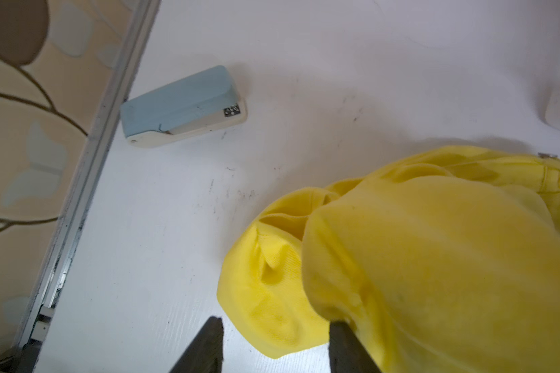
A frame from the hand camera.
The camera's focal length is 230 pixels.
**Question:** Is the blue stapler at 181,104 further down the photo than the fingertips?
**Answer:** No.

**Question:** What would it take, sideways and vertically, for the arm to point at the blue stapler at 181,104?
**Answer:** The move is 0.106 m to the left and 0.064 m up.

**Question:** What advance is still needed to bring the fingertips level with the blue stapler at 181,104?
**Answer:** That'd be 0.208 m.

